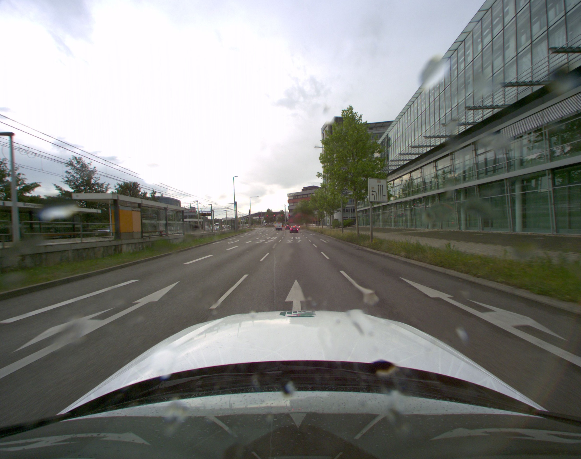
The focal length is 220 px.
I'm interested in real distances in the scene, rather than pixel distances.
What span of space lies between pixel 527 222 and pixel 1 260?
92.0ft

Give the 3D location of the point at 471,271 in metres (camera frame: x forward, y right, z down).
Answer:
(6.00, 4.88, 1.18)

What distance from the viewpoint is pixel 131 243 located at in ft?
44.9

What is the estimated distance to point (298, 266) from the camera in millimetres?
8472

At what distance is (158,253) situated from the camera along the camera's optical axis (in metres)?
12.7

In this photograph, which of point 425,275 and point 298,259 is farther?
point 298,259

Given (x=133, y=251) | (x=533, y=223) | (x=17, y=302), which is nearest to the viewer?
(x=17, y=302)

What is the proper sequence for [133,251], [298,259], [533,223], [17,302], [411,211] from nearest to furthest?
[17,302] < [298,259] < [133,251] < [533,223] < [411,211]

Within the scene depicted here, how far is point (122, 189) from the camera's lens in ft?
162

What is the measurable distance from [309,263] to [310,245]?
841 cm

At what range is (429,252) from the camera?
8481 mm

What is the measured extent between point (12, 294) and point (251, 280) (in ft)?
18.3

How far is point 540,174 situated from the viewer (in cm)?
1458

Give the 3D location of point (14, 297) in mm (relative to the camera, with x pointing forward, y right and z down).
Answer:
(5113, -6591, 1596)

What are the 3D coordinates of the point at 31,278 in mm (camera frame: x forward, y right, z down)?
(6377, -7721, 1466)

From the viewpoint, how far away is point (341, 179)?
1797cm

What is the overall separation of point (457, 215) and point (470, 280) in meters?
19.1

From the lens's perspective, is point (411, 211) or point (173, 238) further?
point (411, 211)

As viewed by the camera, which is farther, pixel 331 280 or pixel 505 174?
pixel 505 174

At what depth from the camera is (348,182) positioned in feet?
64.9

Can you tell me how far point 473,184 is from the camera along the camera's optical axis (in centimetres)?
1862

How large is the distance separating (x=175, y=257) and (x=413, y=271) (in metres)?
11.2

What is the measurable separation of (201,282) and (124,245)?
399 inches
